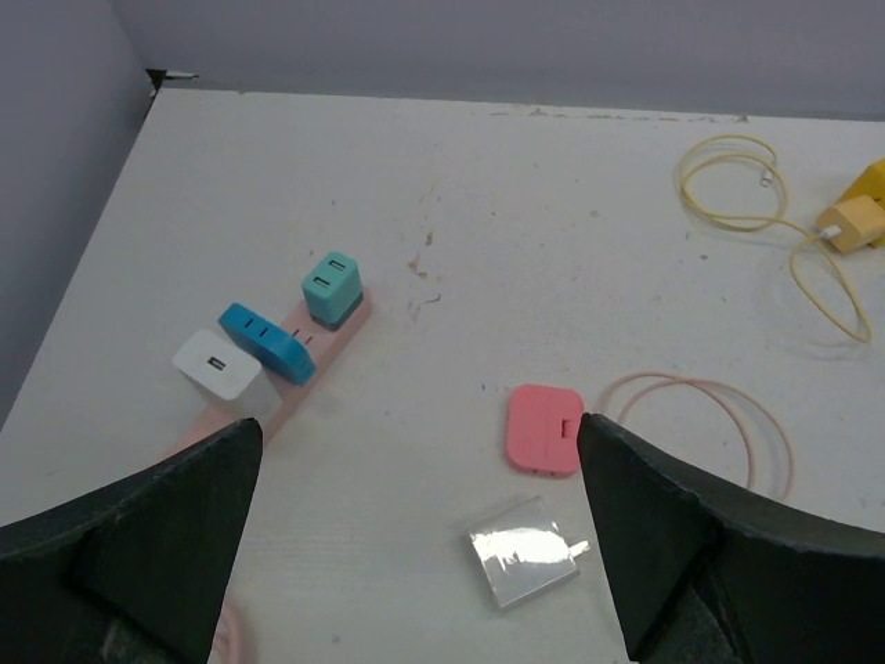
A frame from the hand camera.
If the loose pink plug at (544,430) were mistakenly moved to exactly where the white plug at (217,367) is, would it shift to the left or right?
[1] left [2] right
[1]
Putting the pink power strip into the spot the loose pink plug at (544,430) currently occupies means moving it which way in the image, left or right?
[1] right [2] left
[1]
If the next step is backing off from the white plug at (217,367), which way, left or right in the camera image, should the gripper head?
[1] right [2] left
[1]
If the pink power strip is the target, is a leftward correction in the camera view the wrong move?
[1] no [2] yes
[1]
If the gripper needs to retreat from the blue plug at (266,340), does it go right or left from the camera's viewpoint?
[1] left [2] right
[2]
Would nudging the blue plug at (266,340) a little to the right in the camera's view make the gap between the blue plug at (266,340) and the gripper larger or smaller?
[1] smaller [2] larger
[1]
